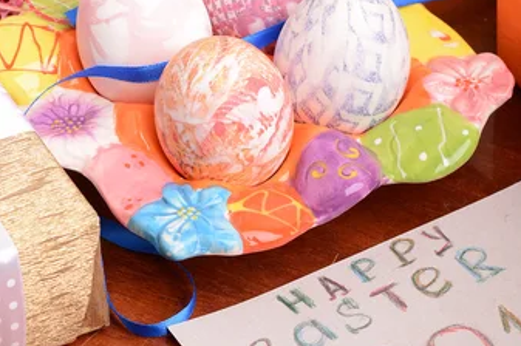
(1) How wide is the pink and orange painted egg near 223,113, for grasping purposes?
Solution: approx. 45 mm
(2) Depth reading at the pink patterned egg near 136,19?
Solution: approx. 683 mm
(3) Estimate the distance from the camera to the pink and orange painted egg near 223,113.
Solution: approx. 657 mm
